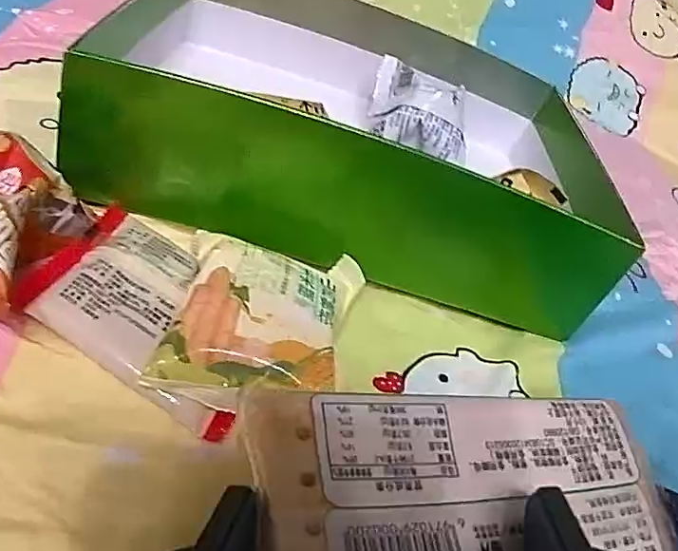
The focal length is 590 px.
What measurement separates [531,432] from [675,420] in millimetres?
216

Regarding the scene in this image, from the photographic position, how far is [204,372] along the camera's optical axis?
192mm

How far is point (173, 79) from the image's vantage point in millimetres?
209

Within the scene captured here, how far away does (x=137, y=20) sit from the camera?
0.908ft

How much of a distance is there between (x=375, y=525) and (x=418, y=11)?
0.566m

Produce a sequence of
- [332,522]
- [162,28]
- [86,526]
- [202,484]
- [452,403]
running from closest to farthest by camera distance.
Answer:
1. [332,522]
2. [452,403]
3. [86,526]
4. [202,484]
5. [162,28]

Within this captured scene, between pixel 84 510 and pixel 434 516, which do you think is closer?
pixel 434 516

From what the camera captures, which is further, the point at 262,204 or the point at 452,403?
the point at 262,204

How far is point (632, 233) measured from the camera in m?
0.260

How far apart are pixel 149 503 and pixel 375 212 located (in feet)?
0.484

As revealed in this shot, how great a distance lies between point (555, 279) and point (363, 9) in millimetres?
233

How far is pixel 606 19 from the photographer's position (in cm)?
60.2

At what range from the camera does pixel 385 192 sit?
0.787 feet

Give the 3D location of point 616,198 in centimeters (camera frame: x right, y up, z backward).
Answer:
(14.5, 4.4, -28.2)

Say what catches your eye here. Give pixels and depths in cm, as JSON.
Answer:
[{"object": "corn snack bag", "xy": [260, 331], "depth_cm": 20.0}, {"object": "cracker pack", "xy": [449, 503], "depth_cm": 11.4}, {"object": "green box", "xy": [329, 189], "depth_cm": 24.1}, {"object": "white packet", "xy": [417, 108], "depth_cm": 33.8}]

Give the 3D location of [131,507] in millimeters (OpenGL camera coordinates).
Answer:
(-67, -70, -164)

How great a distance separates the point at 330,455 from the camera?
11.6 cm

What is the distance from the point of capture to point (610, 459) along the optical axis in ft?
0.434
